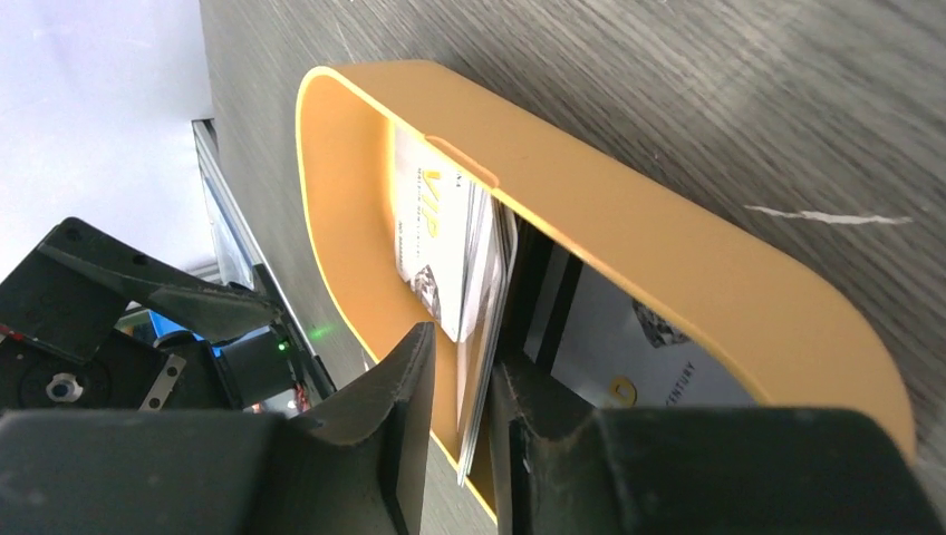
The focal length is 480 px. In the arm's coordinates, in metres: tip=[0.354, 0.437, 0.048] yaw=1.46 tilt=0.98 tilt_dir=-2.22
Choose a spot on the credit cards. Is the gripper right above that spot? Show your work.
Credit cards: at (441, 235)
Going straight down, the gripper lands at: (472, 325)
Offset right in the image: about -0.028 m
Offset up in the image: about 0.021 m
Image right, in the arm's axes = (cos(yaw), sin(yaw)) = (cos(1.46), sin(1.46)) = (0.111, 0.994)
Image up, in the arm's axes = (-sin(yaw), cos(yaw)) = (-0.994, 0.111)
Move = offset right * image right + offset up * image up = -0.028 * (0.111, 0.994) + 0.021 * (-0.994, 0.111) = (-0.024, -0.026) m
Target = tip + move = (0.354, 0.437) + (-0.024, -0.026) = (0.330, 0.411) m
Distance to move = sqrt((-0.024)^2 + (-0.026)^2) = 0.035 m
Lined up (within 0.02 m)? 0.035 >= 0.02, so no
